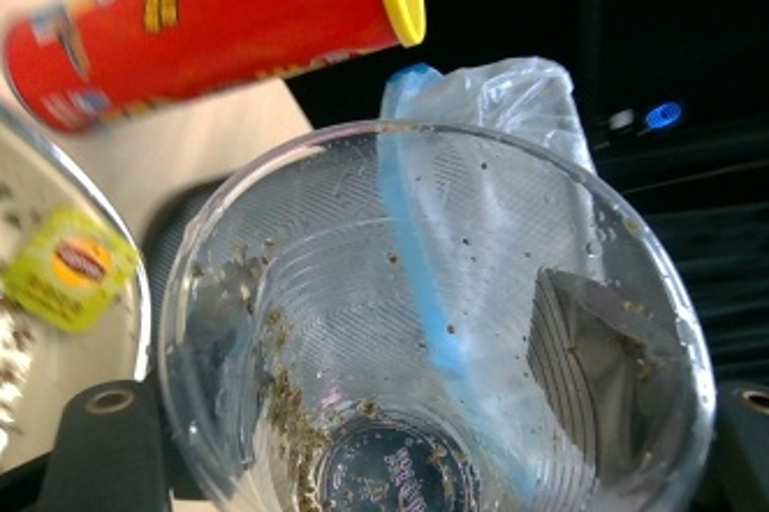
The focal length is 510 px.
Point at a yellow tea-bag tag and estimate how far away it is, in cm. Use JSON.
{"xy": [75, 265], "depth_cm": 15.0}
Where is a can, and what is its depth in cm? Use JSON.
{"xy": [112, 56], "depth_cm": 24.6}
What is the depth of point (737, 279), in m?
1.793
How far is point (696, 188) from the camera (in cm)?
151.9
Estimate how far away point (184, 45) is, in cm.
23.6
